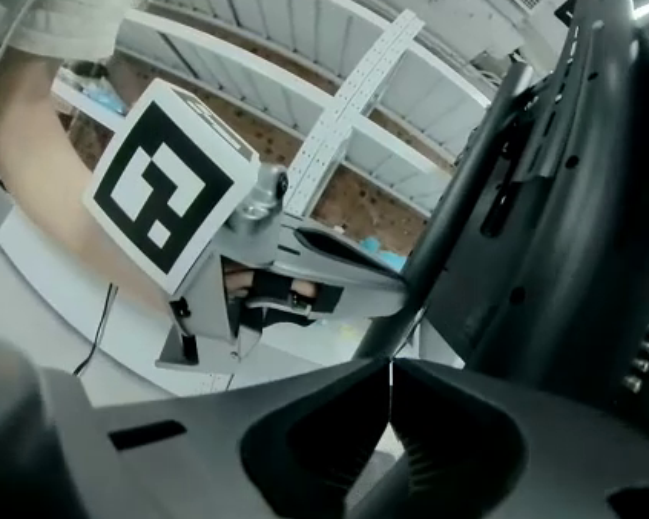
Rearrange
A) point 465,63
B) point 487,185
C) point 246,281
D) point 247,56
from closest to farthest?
1. point 246,281
2. point 487,185
3. point 247,56
4. point 465,63

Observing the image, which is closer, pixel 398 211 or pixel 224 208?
pixel 224 208

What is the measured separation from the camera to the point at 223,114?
1.282 metres

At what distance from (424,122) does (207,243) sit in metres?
1.425

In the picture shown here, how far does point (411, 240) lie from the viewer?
4.705 feet

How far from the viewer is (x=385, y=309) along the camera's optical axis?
5.80 inches

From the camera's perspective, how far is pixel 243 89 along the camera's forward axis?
105.5 cm

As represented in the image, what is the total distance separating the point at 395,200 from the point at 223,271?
1419mm

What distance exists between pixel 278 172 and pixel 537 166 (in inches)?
9.59

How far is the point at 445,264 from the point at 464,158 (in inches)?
6.13

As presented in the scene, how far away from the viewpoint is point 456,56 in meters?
1.054

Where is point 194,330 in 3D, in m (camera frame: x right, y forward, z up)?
(-0.071, 0.122, -0.038)

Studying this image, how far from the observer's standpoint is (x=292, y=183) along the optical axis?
743mm

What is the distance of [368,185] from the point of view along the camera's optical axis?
137.2 cm

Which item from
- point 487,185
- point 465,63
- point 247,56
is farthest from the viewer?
point 465,63

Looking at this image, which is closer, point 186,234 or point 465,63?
point 186,234

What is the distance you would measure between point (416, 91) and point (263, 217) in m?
1.193

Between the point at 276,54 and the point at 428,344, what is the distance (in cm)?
197.8

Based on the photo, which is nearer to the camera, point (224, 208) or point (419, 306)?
point (224, 208)

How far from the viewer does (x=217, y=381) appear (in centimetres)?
86.2

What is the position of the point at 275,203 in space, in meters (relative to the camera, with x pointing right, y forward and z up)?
(-0.030, 0.139, 0.033)

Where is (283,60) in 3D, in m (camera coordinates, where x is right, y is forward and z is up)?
(-0.320, 1.188, 1.189)

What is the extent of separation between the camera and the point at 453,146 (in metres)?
1.179
